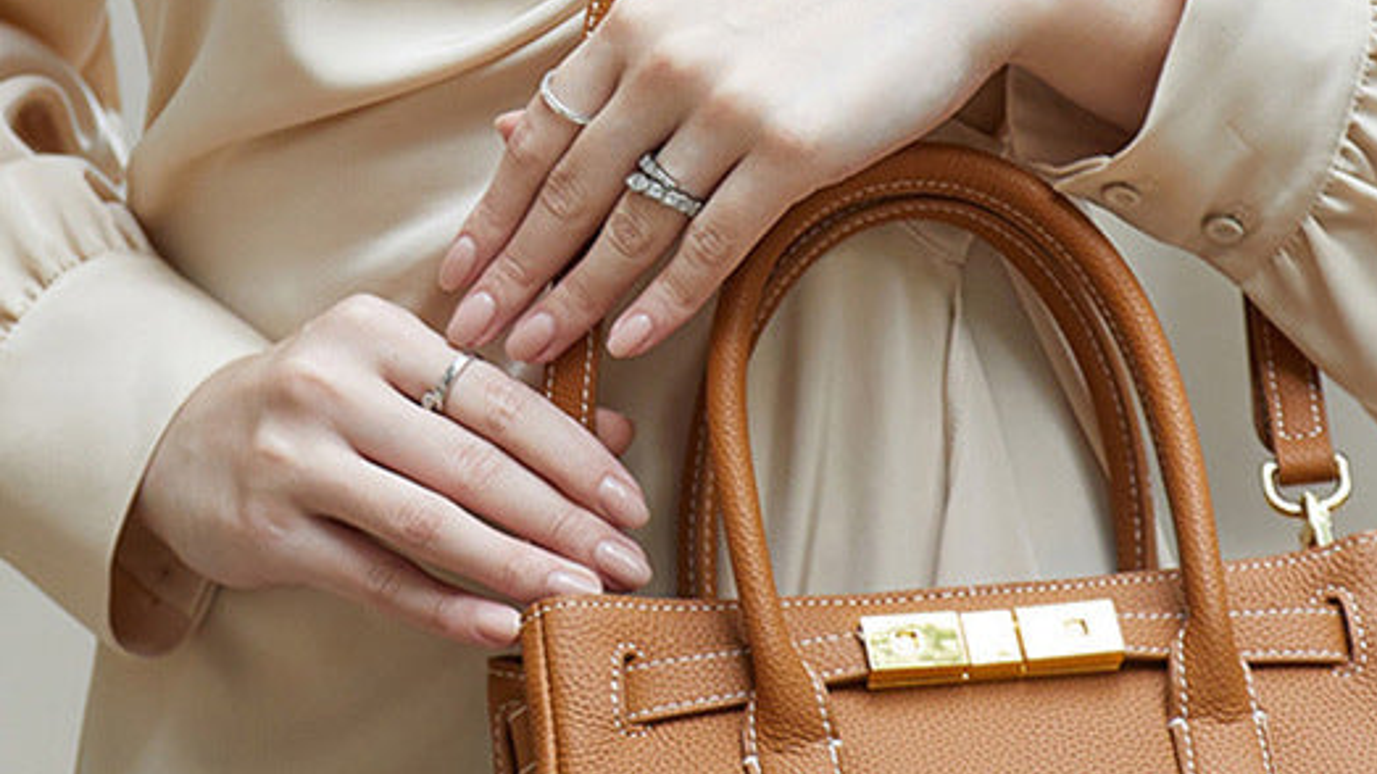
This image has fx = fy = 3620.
> The gold hardware at pixel (993, 643): how long in mm? Reply in plain English.
Measured along its longest side, the gold hardware at pixel (993, 643) is about 62 millimeters.
> distance from camera to the gold hardware at pixel (993, 643) in mm? Reply in plain English.
In this image, the depth of the gold hardware at pixel (993, 643) is roughly 872 millimeters.
> Please tell me the depth of the bag top handle at pixel (1159, 398) as seen from the camera. Use mm. Reply in plain English.
The distance between the camera and the bag top handle at pixel (1159, 398) comes out to 893 millimeters.
